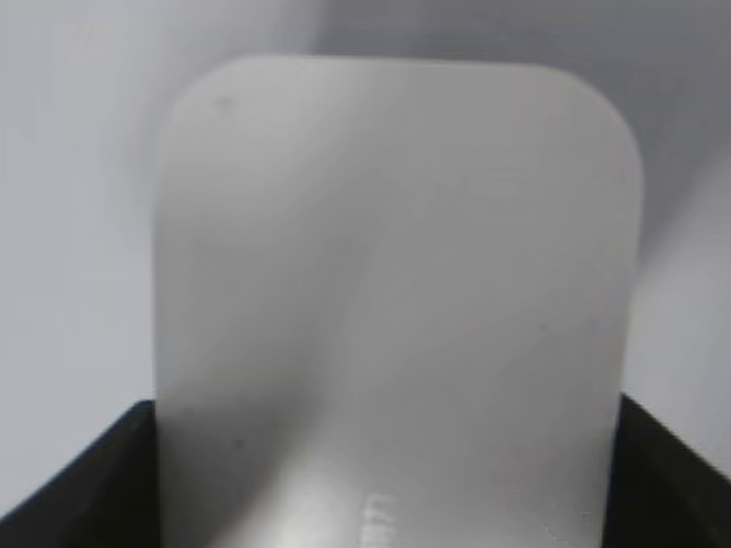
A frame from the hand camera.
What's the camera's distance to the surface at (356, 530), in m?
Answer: 0.116 m
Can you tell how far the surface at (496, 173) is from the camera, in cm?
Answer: 10.1 cm
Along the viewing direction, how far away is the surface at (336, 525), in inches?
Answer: 4.6 in
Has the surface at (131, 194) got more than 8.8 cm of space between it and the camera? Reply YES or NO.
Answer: YES
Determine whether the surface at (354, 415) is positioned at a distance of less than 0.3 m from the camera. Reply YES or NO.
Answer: YES
